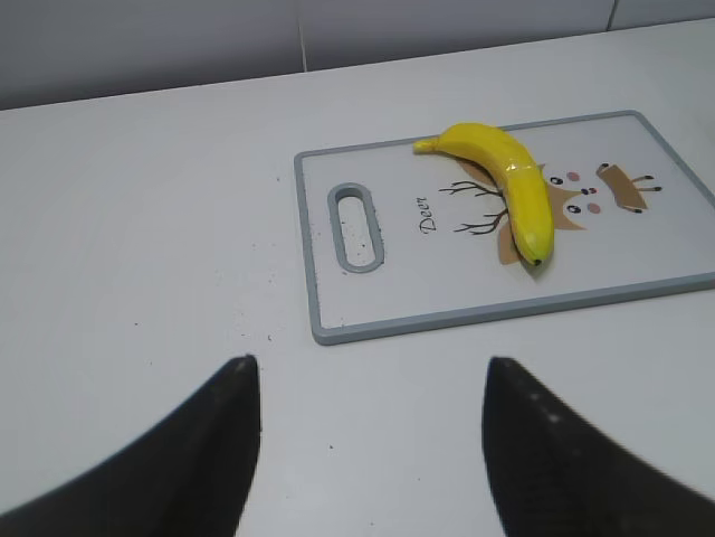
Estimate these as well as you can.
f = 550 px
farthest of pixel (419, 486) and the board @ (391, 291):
board @ (391, 291)
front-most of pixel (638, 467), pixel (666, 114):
pixel (638, 467)
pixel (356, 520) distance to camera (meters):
0.331
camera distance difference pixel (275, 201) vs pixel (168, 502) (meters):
0.451
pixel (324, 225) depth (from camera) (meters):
0.494
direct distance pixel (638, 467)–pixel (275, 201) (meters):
0.464
